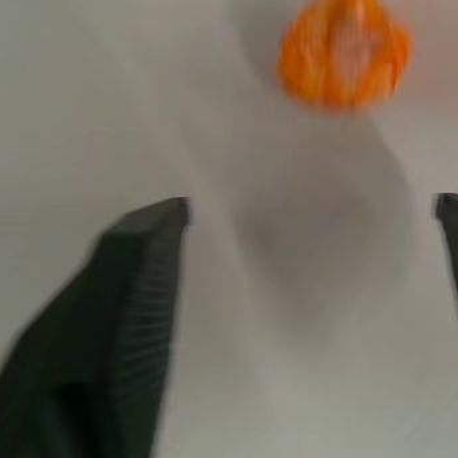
width of the orange-yellow lollipop? Give it in centimeters. No need to be exact. Number only.
3

Tell me the distance from the viewpoint to the orange-yellow lollipop. Give it in centimeters. No need to be exact. Number only.
11

